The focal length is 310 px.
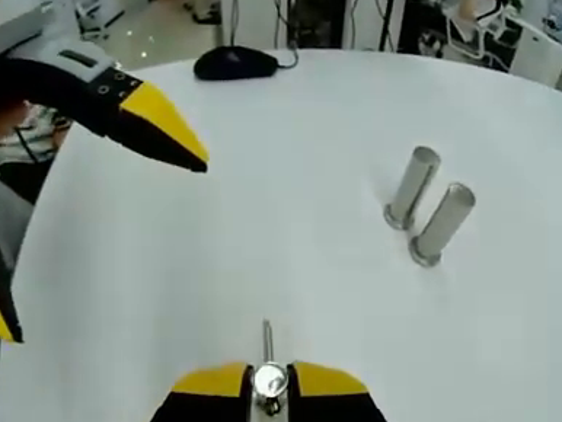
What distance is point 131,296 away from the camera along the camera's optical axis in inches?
7.04

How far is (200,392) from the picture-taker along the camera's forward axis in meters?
0.078

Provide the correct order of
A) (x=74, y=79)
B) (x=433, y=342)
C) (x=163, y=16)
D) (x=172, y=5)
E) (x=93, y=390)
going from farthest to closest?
(x=172, y=5)
(x=163, y=16)
(x=433, y=342)
(x=93, y=390)
(x=74, y=79)

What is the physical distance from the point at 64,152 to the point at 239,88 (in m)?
0.220

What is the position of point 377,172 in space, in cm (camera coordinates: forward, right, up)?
(26.3, 8.6, 3.5)

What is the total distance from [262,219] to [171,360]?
117mm

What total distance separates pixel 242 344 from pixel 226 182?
0.132 metres

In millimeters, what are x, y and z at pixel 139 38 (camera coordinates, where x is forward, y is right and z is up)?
(2768, -1523, 1944)

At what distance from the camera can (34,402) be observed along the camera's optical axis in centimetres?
12.0

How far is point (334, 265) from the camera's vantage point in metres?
0.201

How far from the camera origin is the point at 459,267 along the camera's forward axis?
202mm

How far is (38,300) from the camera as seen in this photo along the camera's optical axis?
0.167 m

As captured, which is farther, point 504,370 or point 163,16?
point 163,16

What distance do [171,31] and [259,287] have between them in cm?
356.0

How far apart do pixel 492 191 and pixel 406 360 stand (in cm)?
20.2

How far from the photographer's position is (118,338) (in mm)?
159

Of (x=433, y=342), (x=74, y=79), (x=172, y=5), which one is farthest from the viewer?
(x=172, y=5)

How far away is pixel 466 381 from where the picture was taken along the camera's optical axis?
5.78 inches

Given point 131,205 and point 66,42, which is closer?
point 66,42

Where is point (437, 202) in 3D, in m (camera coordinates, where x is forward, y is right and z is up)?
(0.243, 0.136, 0.008)

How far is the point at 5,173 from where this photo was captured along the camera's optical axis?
480mm

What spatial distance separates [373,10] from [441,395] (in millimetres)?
2013

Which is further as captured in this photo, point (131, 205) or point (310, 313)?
point (131, 205)
